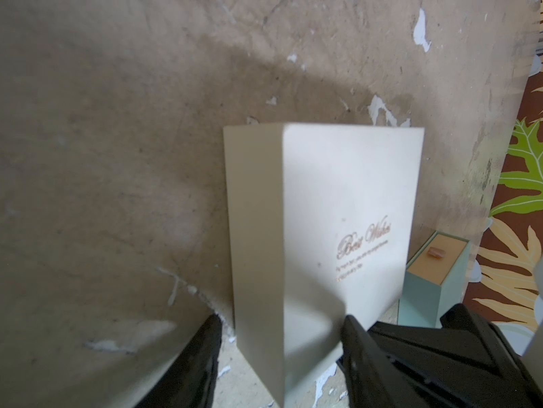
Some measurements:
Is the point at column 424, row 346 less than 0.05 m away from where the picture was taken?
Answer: no
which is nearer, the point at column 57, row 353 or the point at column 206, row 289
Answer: point at column 57, row 353
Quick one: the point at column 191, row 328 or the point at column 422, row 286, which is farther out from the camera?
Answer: point at column 422, row 286
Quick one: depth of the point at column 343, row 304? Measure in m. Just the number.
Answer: 0.093
